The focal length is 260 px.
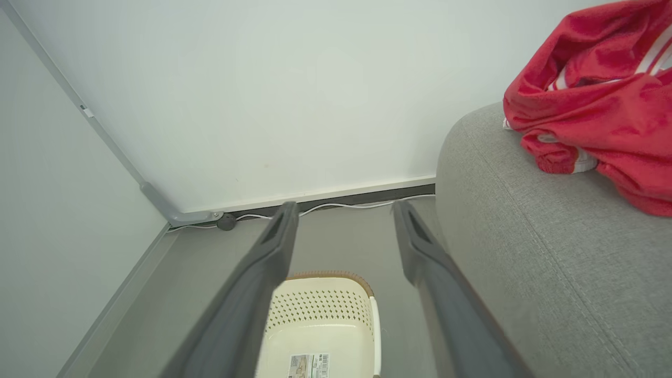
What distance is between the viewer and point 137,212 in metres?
0.722

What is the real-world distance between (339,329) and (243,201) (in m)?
0.486

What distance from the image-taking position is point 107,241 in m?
0.629

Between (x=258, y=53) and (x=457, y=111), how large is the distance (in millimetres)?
460

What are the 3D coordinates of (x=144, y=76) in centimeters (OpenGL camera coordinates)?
(-44.0, 25.5, -58.6)

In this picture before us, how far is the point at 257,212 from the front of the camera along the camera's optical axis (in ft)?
2.689

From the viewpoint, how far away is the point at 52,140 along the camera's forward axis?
54.4 cm

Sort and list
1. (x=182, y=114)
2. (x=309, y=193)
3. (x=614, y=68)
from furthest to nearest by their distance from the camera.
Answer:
(x=309, y=193)
(x=182, y=114)
(x=614, y=68)

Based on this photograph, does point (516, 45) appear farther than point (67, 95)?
No

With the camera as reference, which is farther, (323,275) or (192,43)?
(192,43)

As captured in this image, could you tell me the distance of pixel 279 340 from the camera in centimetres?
50.4

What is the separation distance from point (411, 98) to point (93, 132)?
2.587ft

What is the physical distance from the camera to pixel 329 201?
0.776 metres

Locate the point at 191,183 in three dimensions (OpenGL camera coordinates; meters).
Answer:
(-0.429, 0.012, -0.772)

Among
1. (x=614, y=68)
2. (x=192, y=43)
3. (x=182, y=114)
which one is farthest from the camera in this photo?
(x=182, y=114)

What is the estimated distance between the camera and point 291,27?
1.685ft

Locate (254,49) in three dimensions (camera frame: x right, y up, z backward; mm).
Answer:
(-171, 291, -544)

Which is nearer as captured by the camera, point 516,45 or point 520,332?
point 520,332

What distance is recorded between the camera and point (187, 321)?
0.596 m

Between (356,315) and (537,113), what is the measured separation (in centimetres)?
42.5

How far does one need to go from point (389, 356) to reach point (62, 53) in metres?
0.938

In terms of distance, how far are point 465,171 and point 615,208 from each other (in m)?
0.171

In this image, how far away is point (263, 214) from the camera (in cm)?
81.7
